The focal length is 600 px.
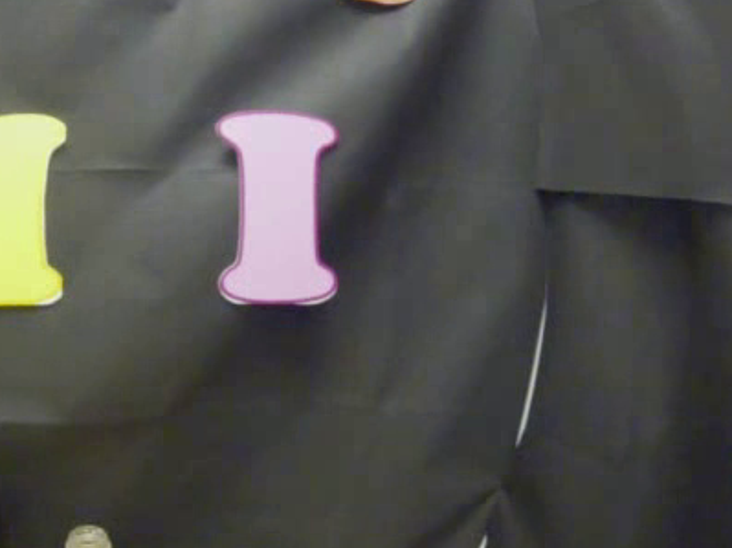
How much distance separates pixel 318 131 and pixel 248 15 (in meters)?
0.213

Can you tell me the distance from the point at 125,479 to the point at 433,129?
71.3 centimetres

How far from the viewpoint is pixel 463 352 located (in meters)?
0.853

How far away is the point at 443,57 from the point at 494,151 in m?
0.175

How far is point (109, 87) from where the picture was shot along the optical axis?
676 mm

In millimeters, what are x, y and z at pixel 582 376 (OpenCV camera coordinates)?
(312, 138, 780)

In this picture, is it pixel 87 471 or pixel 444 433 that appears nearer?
pixel 87 471

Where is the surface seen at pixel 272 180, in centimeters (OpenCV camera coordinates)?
(-11.3, -13.8, 74.8)

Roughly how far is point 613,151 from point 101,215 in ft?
2.237

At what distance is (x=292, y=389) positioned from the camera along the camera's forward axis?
76.8 cm

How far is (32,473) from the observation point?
62.8cm

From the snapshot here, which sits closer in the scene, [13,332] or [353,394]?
[13,332]

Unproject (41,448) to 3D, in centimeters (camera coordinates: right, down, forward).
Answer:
(-41.4, 24.7, 63.5)

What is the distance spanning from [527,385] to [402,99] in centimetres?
50.5

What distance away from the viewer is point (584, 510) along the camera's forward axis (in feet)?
2.339

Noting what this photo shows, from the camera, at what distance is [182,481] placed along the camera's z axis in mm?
710

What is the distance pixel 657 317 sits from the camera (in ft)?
2.197

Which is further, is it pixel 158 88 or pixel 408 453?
pixel 408 453

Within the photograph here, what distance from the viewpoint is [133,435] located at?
26.91 inches

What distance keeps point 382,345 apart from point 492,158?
0.364 m

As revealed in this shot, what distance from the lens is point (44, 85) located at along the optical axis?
2.116 ft
